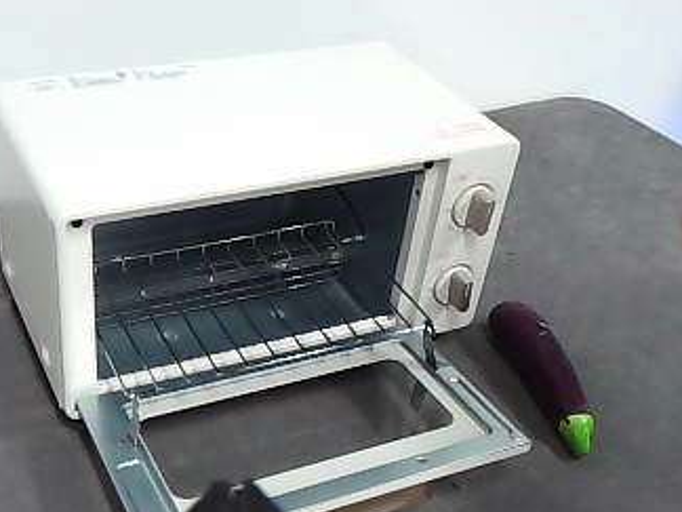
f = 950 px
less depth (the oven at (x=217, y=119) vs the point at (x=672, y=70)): the oven at (x=217, y=119)
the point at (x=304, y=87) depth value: 30 in
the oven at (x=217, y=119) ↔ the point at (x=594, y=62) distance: 31 in
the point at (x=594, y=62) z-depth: 53 in
